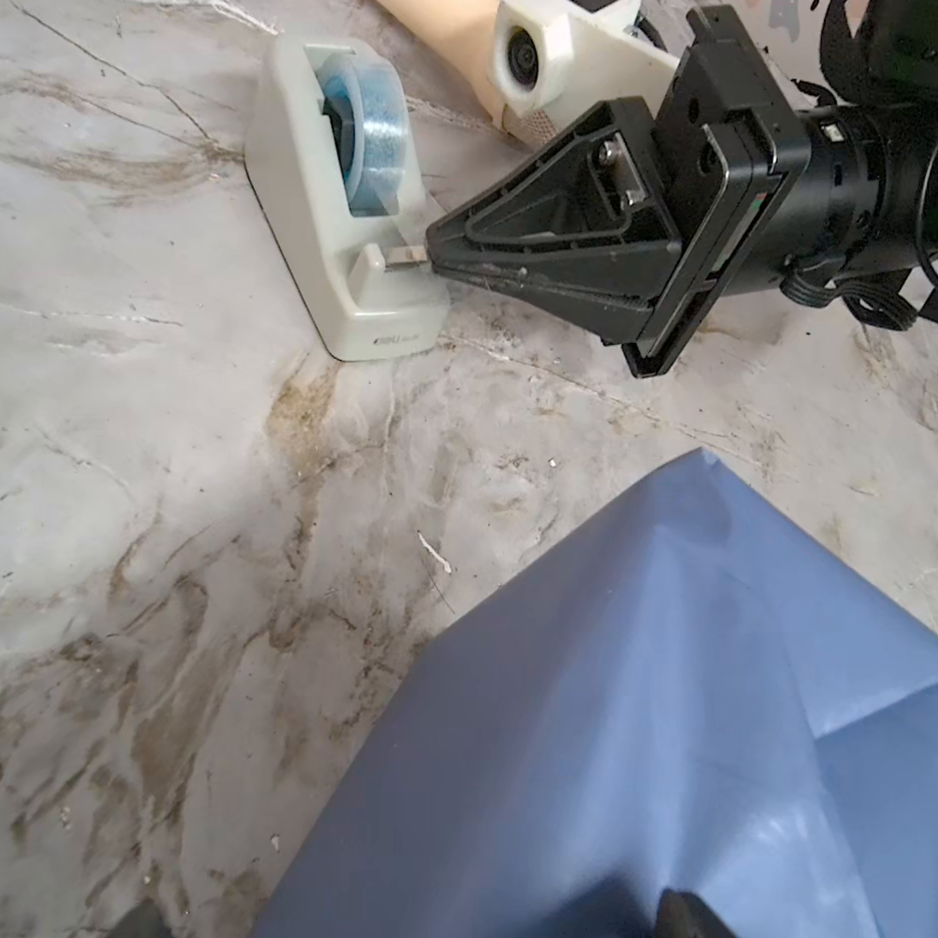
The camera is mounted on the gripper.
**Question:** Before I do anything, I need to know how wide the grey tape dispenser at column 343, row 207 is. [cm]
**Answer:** 6.7 cm.

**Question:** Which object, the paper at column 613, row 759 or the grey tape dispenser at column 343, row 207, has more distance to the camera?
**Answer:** The grey tape dispenser.

